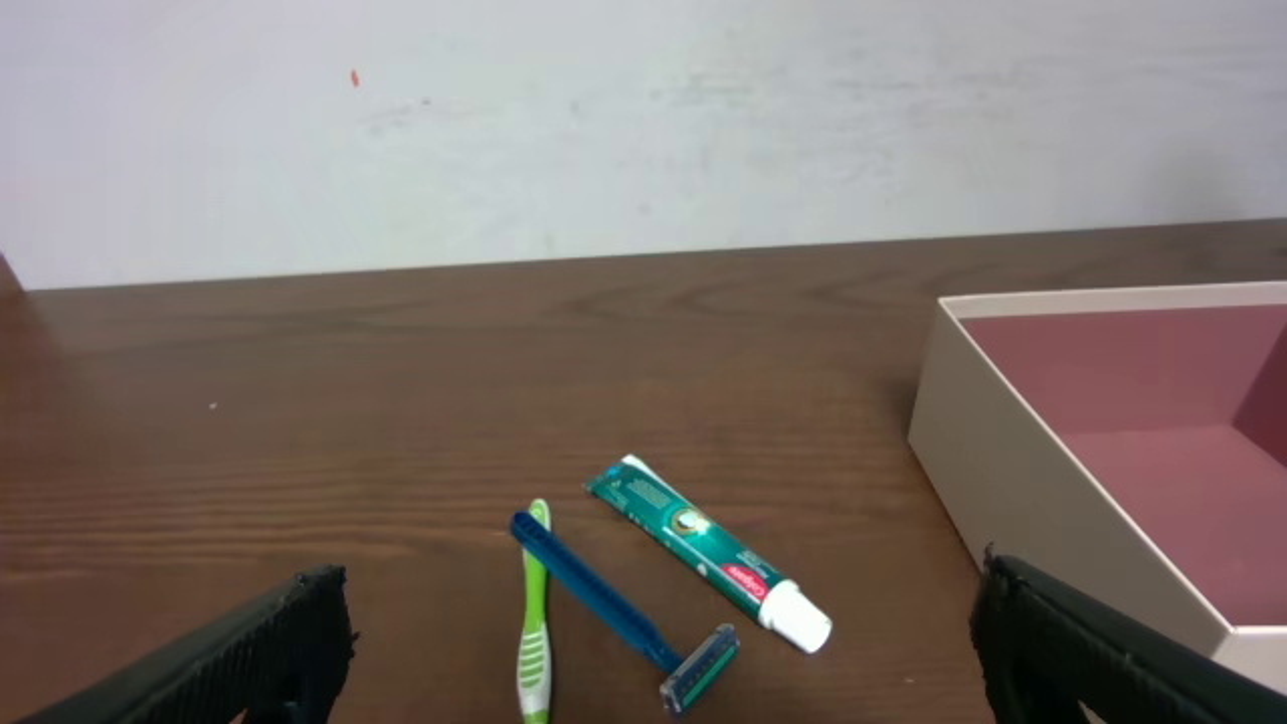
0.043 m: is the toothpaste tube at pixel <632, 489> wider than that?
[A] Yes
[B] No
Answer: B
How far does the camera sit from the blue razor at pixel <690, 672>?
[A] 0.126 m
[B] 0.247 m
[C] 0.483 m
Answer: B
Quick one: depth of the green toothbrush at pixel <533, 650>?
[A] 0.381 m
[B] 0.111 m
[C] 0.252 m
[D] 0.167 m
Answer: C
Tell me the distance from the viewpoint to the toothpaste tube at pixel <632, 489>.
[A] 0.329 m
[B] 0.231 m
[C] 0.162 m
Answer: A
